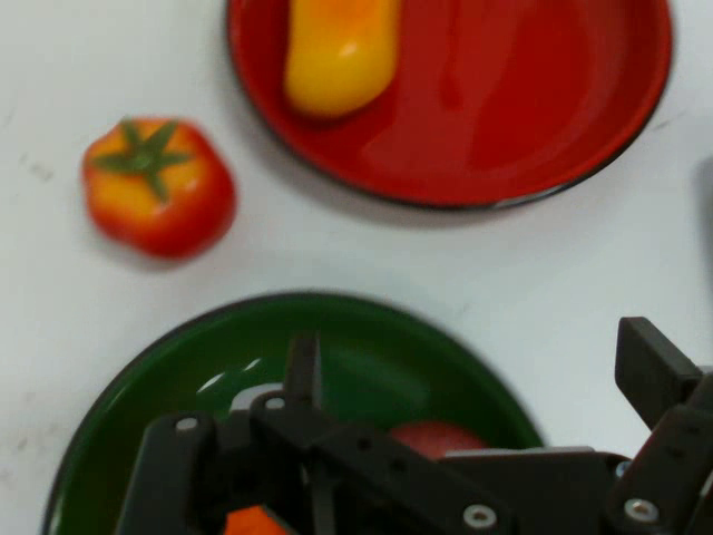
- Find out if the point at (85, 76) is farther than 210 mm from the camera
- yes
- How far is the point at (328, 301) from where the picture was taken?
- 31 cm
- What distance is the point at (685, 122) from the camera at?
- 39 cm
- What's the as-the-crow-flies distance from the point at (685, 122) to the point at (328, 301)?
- 23 cm
